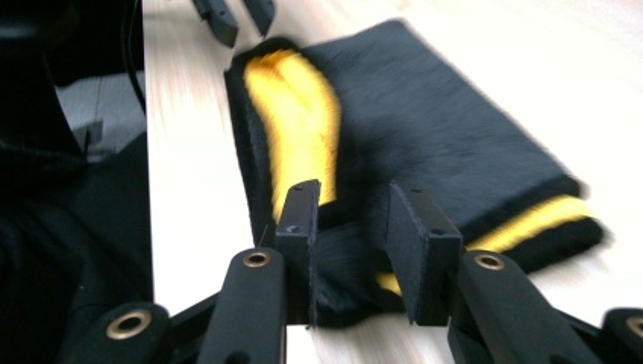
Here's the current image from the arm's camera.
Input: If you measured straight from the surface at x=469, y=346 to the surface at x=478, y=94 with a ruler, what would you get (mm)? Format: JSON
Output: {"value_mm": 166}
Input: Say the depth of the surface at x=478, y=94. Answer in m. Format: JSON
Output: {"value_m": 0.194}
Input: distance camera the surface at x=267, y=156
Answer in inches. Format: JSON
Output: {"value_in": 7.3}
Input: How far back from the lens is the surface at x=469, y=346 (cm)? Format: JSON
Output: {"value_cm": 6.7}
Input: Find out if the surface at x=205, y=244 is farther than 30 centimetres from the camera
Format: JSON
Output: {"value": false}
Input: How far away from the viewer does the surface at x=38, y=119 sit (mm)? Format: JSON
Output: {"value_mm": 350}
